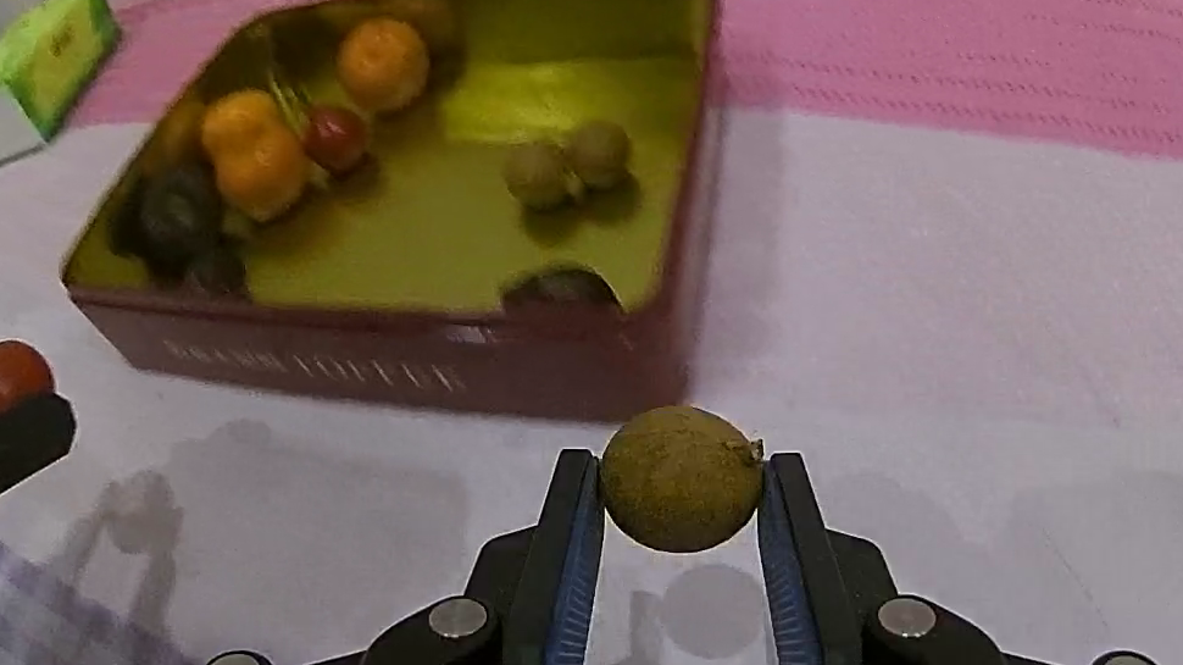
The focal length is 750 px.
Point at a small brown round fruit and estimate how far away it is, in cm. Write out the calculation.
Location: (679, 470)
Edges: (600, 478), (761, 478)
Apparent size = 761 - 600 = 161 px
True size ≈ 2.5 cm
Depth = focal length × true size / apparent size = 750 × 2.5 / 161 = 11.6 cm
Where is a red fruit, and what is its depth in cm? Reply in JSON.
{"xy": [333, 134], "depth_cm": 28.6}
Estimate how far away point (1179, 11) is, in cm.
31.5
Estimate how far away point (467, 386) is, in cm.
20.7
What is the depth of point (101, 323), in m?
0.220
